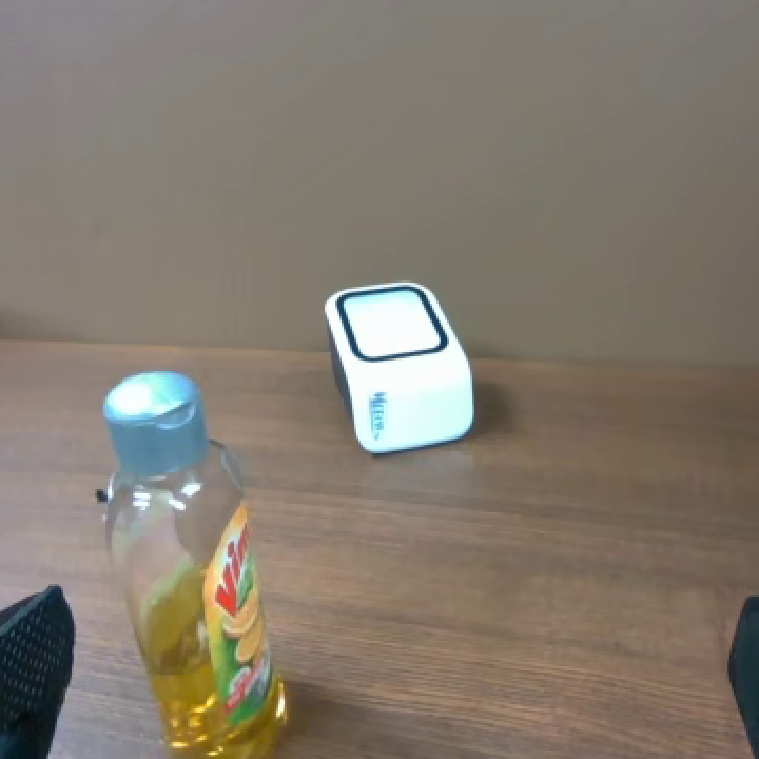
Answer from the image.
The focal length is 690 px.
Measured from the camera, what are the coordinates of the bottle along x forward, y left, z up? Please use centimetres.
Answer: 22.7, 7.4, -4.7
Using the camera axes x forward, y left, z up, what are the x, y, z coordinates of the white barcode scanner in centimetres?
Answer: 48.3, 0.0, 0.8
